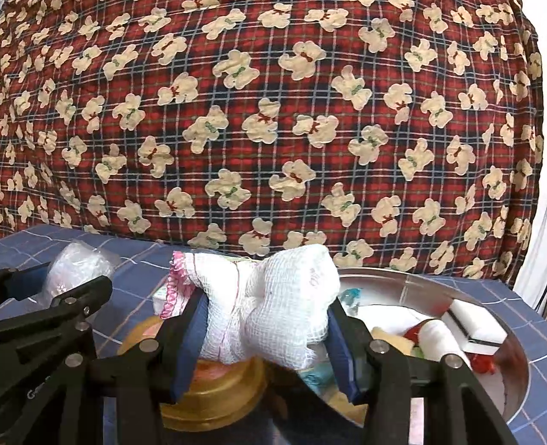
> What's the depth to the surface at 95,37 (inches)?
Approximately 14.6 inches.
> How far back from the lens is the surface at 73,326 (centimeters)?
Approximately 8.4 centimeters.
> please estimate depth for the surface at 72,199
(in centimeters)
Approximately 46.9 centimeters.
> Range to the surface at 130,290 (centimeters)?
Approximately 31.3 centimeters.
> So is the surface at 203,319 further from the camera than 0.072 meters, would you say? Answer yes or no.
Yes.
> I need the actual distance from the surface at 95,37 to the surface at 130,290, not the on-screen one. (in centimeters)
Approximately 54.3 centimeters.
